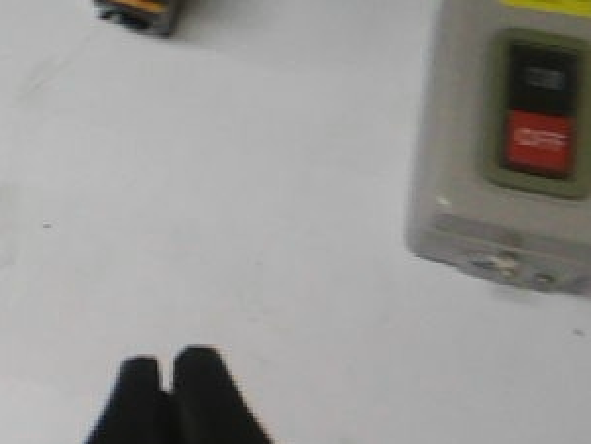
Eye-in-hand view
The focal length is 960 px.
Looking at pixel (254,443) and pixel (501,364), the camera sits closer to pixel (254,443).
Pixel (230,274) sits thirty-four centimetres from the camera.
From the lens, pixel (148,299) is about thirty-three centimetres away.
